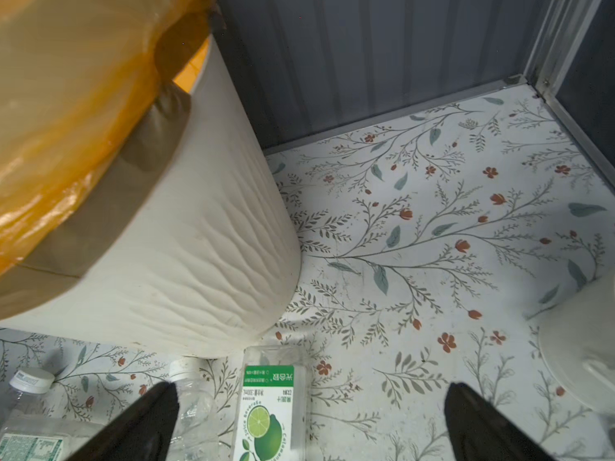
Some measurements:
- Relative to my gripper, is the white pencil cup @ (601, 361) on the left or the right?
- right
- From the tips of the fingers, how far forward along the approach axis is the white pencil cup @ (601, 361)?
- 2.3 inches
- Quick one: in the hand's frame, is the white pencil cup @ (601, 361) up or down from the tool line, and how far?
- 2.2 inches down
